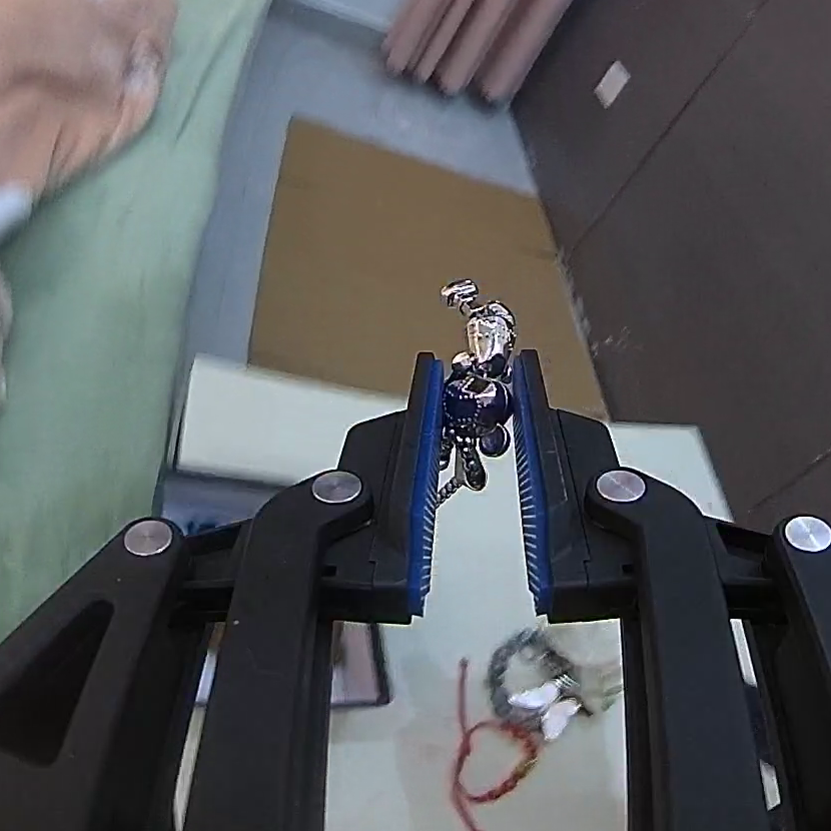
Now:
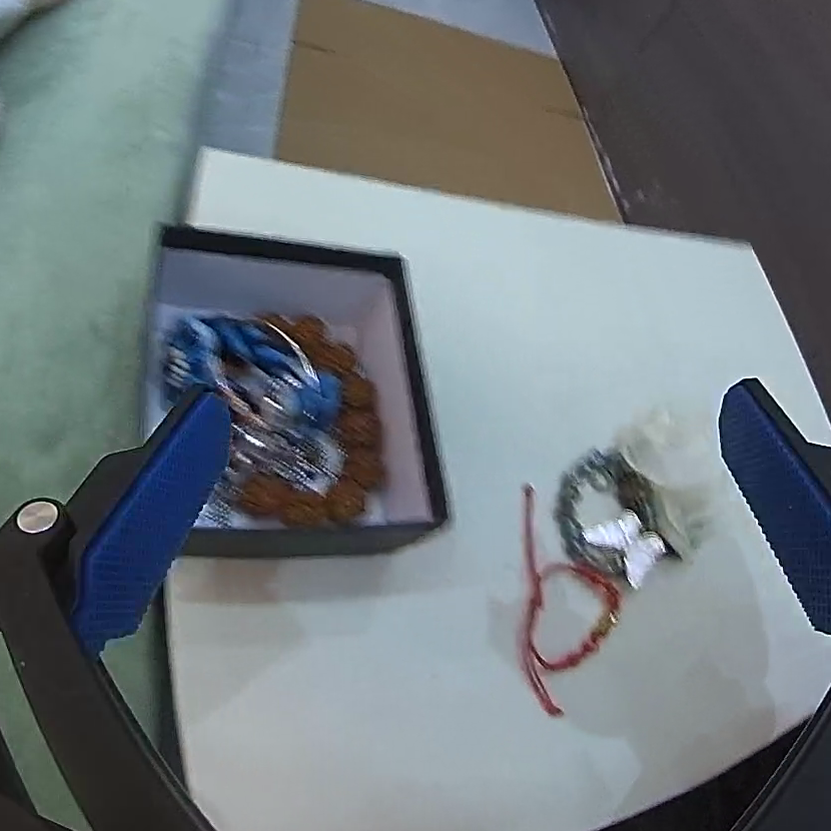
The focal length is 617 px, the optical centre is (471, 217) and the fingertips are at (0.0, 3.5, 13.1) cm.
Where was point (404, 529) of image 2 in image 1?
[356, 702]
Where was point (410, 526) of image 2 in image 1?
[361, 702]
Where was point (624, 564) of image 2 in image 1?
[542, 722]
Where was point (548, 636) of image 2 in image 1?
[474, 776]
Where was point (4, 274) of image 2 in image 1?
[25, 467]
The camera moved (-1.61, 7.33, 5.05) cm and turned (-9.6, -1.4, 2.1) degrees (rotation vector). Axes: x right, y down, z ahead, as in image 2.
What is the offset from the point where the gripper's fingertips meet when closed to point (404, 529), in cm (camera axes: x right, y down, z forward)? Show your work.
In image 1: (356, 702)
Lens distortion: too large to triangulate
Estimated depth ≈ 18.4 cm
Right of the camera ≈ -2.2 cm
Down from the camera ≈ 10.3 cm
Offset = (right, down, depth) - fingertips = (-2.2, 10.3, 18.4) - (0.0, 3.5, 13.1) = (-2.2, 6.8, 5.3) cm
Would the fingertips close on that exact spot? no
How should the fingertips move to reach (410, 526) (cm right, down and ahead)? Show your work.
In image 1: (361, 702)
Lens distortion: too large to triangulate
Estimated depth ≈ 18.5 cm
Right of the camera ≈ -2.0 cm
Down from the camera ≈ 10.2 cm
Offset = (right, down, depth) - fingertips = (-2.0, 10.2, 18.5) - (0.0, 3.5, 13.1) = (-2.0, 6.7, 5.4) cm
Would the fingertips close on that exact spot? no
